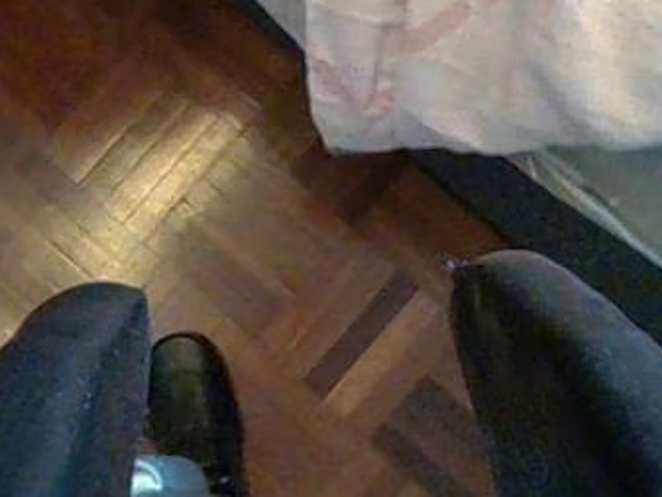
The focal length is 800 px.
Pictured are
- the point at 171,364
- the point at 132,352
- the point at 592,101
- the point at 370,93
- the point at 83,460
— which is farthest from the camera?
the point at 171,364

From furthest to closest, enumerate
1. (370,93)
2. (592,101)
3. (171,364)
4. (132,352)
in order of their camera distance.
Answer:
1. (171,364)
2. (370,93)
3. (592,101)
4. (132,352)

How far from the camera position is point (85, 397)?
0.070 m

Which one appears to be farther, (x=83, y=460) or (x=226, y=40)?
(x=226, y=40)

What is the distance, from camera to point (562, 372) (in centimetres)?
7.2

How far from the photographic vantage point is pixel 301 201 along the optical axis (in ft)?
2.183

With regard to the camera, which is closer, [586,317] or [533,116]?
[586,317]

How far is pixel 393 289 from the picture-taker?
26.38 inches

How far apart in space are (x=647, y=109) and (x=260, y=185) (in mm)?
425

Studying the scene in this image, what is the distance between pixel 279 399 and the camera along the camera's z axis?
67.3 cm

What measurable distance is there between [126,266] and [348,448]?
243 mm

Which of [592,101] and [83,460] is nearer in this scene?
[83,460]

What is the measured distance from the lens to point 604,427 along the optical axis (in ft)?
0.215

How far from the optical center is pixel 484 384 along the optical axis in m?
0.096

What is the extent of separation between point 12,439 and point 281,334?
61.1cm

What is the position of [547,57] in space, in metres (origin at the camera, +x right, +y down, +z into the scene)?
(0.077, -0.068, 0.286)

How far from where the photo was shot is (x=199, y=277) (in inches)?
26.30

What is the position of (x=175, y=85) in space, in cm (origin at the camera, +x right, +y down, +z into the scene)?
(-13.0, -13.6, 65.8)

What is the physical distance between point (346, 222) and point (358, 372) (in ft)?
0.415

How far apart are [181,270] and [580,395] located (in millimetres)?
616

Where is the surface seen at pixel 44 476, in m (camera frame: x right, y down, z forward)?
(-0.022, 0.018, 0.061)

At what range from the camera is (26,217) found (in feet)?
2.175

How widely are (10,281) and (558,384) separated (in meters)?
0.663
